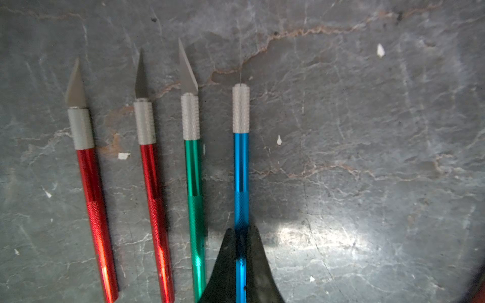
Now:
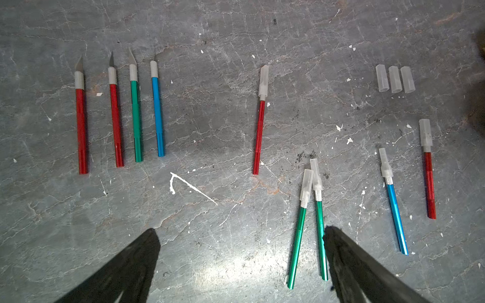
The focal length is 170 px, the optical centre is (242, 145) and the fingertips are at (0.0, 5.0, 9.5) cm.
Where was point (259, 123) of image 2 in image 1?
out of view
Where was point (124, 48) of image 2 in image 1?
[169, 40]
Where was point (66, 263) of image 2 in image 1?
out of view
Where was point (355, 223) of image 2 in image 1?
out of view
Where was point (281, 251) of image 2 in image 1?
out of view
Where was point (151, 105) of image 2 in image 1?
[226, 192]
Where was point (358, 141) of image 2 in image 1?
out of view
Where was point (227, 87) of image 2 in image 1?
[430, 167]
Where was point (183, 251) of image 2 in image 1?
out of view
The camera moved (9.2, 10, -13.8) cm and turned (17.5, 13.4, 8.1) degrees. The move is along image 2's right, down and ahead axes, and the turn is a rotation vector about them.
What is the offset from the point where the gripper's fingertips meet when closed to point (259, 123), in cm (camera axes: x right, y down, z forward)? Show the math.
Same point in image 1: out of view, so can't triangulate
Depth ≈ 22.8 cm
Right of the camera ≈ 2.3 cm
Down from the camera ≈ -2.7 cm
Offset = (right, down, depth) - fingertips = (2.3, -2.7, 22.8) - (0.0, 5.0, 9.5) = (2.3, -7.7, 13.3) cm
Between the fingers? no
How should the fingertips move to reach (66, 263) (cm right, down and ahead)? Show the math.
Same point in image 1: out of view, so can't triangulate
Depth ≈ 18.4 cm
Right of the camera ≈ -19.0 cm
Down from the camera ≈ 12.0 cm
Offset = (right, down, depth) - fingertips = (-19.0, 12.0, 18.4) - (0.0, 5.0, 9.5) = (-19.0, 7.0, 8.9) cm
Between the fingers? no
